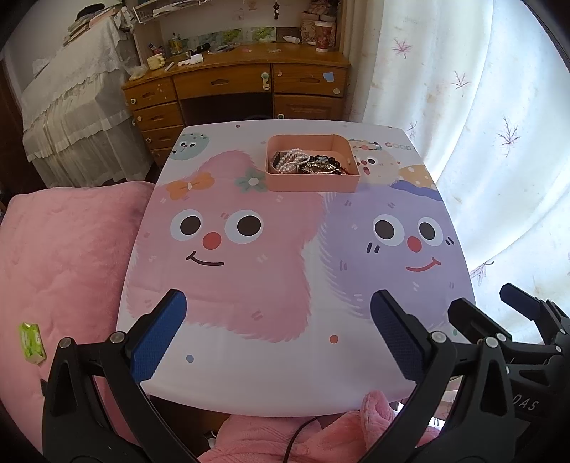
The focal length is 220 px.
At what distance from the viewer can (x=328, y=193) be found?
423 millimetres

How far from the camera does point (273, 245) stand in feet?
1.196

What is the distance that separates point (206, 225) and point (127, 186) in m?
0.493

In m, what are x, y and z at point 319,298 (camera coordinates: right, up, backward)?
(0.061, -0.113, -0.315)

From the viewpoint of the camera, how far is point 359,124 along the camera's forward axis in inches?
22.27

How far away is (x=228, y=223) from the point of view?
39.0 cm

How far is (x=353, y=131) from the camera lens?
1.774 feet

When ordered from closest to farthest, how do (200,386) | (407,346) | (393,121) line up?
(407,346) < (200,386) < (393,121)

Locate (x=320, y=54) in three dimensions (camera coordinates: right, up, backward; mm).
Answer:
(198, 827, -821)

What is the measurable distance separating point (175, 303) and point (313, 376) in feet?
0.834

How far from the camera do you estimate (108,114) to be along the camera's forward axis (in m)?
0.871

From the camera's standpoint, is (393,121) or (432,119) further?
(393,121)

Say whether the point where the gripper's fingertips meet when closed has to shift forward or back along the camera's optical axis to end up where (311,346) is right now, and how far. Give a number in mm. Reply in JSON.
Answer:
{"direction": "forward", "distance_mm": 146}

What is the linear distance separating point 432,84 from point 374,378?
0.609m

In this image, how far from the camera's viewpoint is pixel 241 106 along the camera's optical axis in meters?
1.186

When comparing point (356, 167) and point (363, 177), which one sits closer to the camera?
point (356, 167)

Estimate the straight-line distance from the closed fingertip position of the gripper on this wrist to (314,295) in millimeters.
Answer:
208

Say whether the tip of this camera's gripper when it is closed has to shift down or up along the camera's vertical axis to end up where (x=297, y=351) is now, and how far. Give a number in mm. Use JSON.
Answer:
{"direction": "down", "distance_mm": 147}

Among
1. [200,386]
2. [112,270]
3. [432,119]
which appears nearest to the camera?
[200,386]

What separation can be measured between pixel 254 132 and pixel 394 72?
0.469 metres

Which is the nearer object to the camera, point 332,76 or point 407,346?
point 407,346

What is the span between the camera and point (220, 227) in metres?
0.385

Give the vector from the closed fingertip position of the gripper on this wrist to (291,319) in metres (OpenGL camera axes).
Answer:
(0.019, -0.105, -0.169)

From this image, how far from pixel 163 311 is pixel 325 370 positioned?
0.267 meters

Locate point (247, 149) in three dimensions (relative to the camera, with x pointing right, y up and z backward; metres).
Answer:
(-0.078, 0.181, -0.502)

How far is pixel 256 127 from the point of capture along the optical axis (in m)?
0.553

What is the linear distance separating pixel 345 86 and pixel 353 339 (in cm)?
101.0
